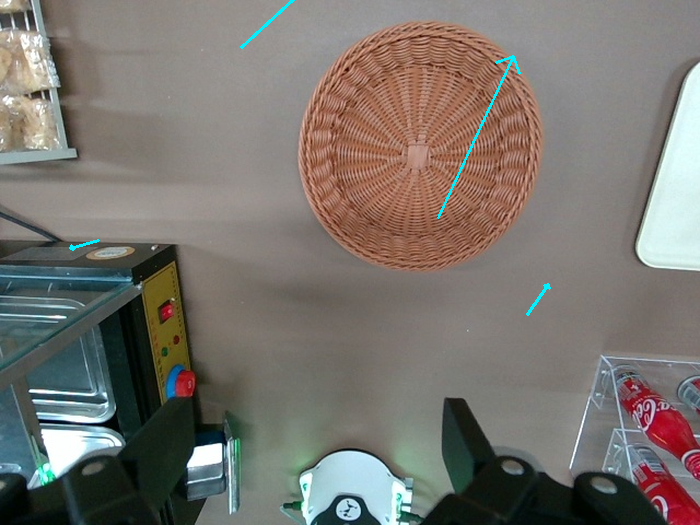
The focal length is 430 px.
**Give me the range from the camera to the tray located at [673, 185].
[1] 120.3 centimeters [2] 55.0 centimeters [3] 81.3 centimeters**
2

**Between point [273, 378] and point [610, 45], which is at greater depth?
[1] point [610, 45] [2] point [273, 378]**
2

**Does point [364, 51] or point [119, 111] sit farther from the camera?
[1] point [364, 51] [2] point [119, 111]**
2

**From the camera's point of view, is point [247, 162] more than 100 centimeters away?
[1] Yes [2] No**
2

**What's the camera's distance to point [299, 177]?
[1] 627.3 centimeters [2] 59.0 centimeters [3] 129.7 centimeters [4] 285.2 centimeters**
2

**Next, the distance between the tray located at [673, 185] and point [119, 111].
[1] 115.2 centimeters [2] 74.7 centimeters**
2

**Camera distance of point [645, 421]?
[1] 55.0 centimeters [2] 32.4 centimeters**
1

